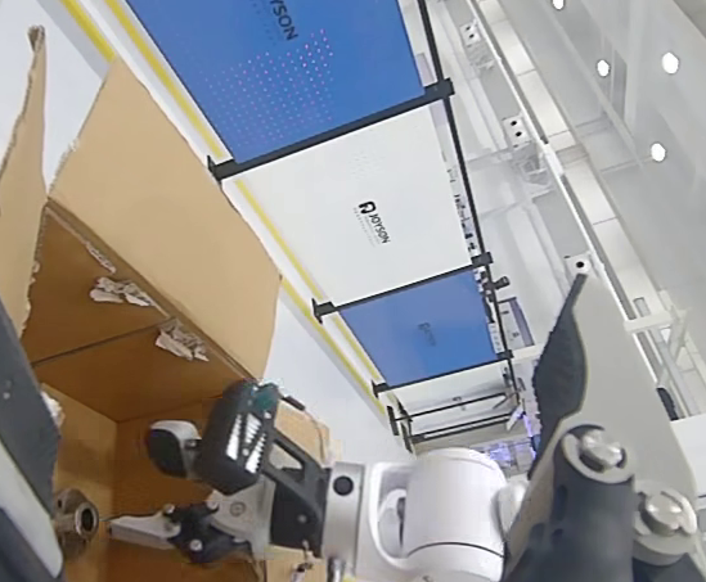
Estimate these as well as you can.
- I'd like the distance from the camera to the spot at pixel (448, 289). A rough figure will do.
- 3.9 m.
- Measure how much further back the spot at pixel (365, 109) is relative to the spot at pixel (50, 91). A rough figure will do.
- 0.9 m.
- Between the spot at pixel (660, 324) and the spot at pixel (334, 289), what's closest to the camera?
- The spot at pixel (334, 289).
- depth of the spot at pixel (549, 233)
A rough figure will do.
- 6.3 m.
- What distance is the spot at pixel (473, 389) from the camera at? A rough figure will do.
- 5.3 m.
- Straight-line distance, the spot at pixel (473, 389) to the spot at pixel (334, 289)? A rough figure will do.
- 2.0 m.
